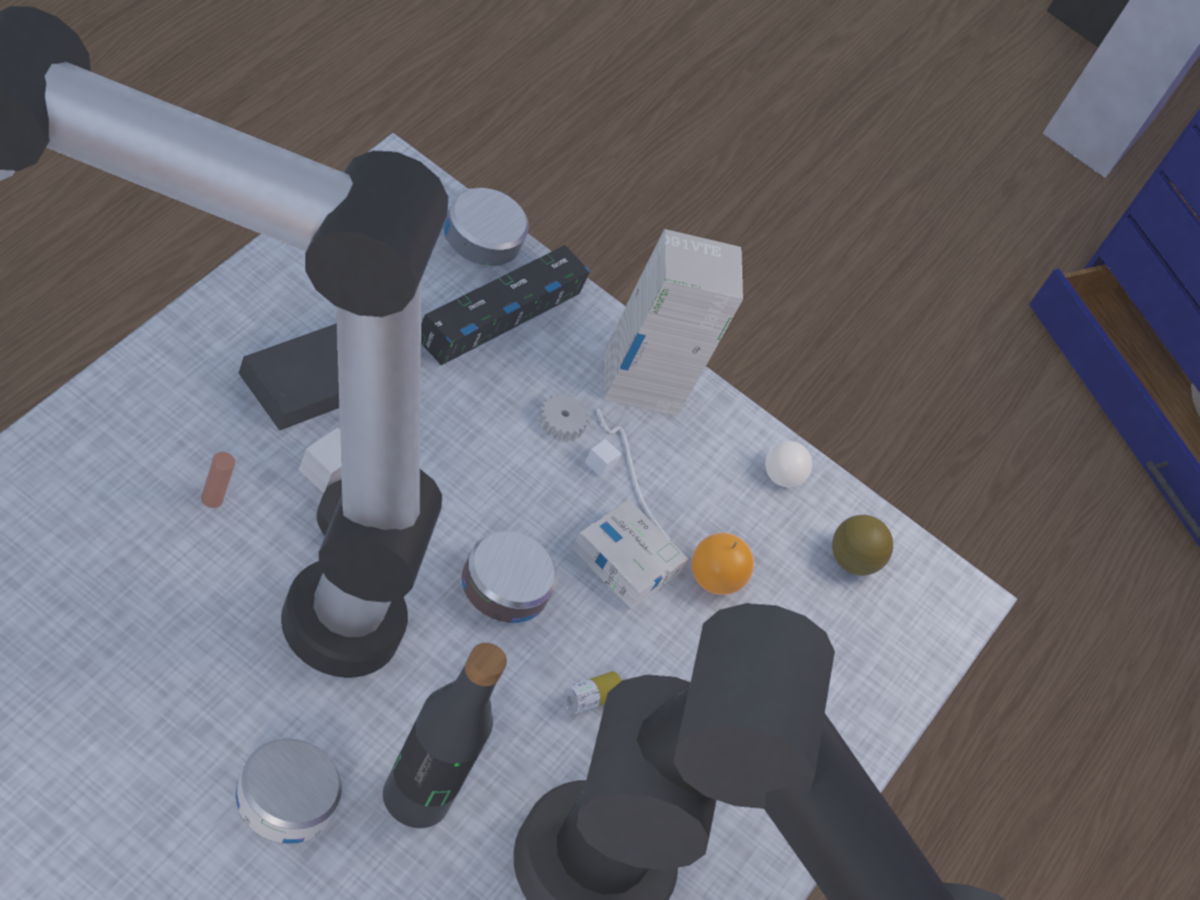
Estimate the distance between the camera and the box seen at (672, 322).
A. 12.7 feet
B. 4.1 feet
C. 7.2 feet
D. 22.3 feet
Answer:
C
Estimate the distance between the camera and the ball seen at (788, 464).
A. 7.4 feet
B. 11.5 feet
C. 17.7 feet
Answer:
A
Estimate the distance between the camera and the bottle seen at (445, 742).
A. 6.0 feet
B. 2.0 feet
C. 3.5 feet
Answer:
A
Estimate the distance between the camera and the surface at (42, 231).
A. 5.4 feet
B. 10.2 feet
Answer:
B
Estimate the distance between the camera and the surface at (1146, 501).
A. 16.7 feet
B. 24.3 feet
C. 35.5 feet
D. 11.4 feet
Answer:
D
